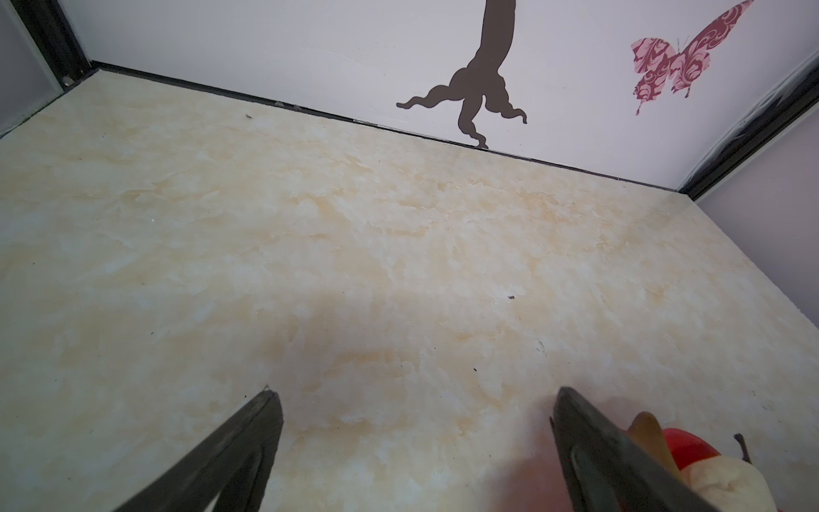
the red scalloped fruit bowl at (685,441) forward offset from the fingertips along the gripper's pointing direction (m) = 0.075
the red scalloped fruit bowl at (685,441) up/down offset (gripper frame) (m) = down 0.146
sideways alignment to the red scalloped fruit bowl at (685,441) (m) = right 0.217
